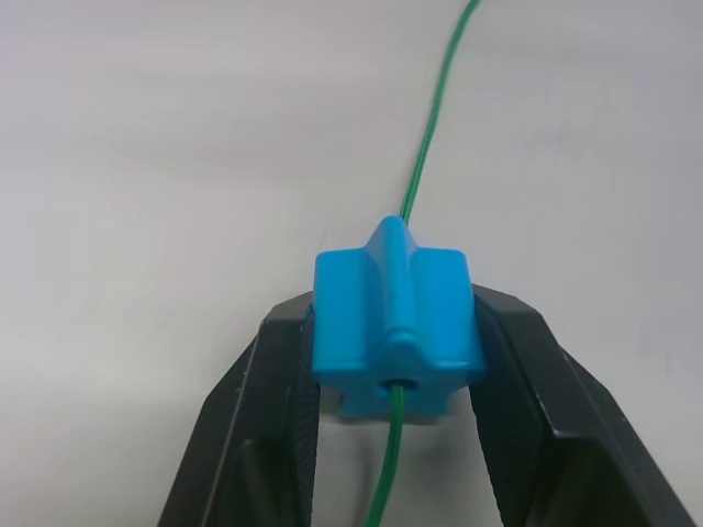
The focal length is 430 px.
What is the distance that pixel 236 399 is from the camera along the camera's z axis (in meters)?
0.064

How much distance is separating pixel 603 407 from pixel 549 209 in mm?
77

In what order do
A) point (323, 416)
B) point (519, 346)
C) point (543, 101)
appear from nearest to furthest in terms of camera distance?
point (519, 346) → point (323, 416) → point (543, 101)

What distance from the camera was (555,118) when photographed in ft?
0.462

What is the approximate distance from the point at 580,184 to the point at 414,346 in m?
0.092

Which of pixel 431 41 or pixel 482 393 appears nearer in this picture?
pixel 482 393

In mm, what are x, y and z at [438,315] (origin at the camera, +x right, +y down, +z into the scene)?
(16, 10, 78)

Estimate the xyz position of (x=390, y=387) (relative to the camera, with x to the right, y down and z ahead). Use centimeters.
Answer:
(0.7, 2.3, 8.1)

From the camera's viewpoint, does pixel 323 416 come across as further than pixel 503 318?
Yes

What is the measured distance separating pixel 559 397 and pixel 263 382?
4.3cm

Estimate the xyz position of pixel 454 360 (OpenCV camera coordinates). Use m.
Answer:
(0.017, 0.017, 0.073)

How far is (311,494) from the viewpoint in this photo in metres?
0.073

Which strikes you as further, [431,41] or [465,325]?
[431,41]

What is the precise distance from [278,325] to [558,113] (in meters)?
0.120

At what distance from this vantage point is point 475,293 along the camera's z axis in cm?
8.3

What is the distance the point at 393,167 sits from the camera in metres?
0.133

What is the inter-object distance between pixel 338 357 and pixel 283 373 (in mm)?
12

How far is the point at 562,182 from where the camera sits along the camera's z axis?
0.130m

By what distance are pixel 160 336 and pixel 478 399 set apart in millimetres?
79

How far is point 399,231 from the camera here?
3.30 inches

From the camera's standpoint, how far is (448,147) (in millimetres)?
136

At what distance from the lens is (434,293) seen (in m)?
0.081

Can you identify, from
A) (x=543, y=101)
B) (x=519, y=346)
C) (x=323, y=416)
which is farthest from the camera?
(x=543, y=101)
